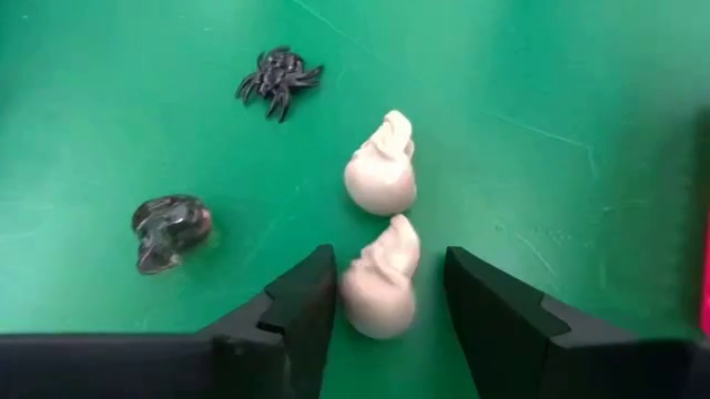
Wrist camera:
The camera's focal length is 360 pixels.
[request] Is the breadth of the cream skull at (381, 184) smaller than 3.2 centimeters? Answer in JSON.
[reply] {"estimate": true}
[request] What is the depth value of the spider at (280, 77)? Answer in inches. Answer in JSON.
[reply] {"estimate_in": 5.3}
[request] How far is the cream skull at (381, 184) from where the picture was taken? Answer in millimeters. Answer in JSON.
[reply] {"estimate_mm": 101}
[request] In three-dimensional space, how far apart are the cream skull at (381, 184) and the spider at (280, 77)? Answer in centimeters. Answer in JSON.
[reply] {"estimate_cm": 6.4}
